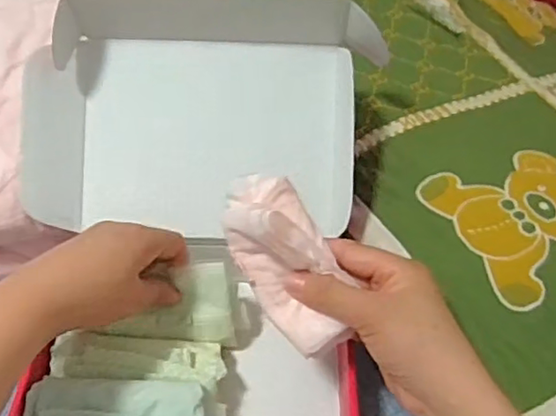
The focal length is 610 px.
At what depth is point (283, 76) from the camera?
0.457m

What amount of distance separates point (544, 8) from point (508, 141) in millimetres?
255

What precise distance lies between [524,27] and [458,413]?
1.335 ft

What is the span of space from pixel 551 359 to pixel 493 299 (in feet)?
0.157

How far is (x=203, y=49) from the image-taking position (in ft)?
1.518

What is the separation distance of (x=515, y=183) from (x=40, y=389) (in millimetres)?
335

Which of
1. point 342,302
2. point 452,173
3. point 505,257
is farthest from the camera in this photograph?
point 452,173

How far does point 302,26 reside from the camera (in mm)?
443

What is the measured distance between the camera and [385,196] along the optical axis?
0.443 m

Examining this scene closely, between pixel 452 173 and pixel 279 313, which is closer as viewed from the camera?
pixel 279 313

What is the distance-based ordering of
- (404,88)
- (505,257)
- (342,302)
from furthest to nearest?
(404,88) > (505,257) > (342,302)

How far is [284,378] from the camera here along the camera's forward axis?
1.417 ft

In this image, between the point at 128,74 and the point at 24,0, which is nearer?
the point at 128,74

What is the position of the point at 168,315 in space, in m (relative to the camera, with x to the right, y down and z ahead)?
(-0.077, 0.075, 0.426)

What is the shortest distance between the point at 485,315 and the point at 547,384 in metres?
0.053

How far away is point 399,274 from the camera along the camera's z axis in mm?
348

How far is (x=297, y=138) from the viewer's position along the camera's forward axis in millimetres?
462

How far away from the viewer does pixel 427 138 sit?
458 millimetres

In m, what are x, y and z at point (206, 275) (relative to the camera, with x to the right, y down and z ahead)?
(-0.050, 0.047, 0.428)

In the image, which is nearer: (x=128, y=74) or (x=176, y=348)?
(x=176, y=348)

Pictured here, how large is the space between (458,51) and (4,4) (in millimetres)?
402

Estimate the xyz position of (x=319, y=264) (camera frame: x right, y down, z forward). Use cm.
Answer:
(2.4, 3.3, 35.3)

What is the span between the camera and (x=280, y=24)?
0.445 m
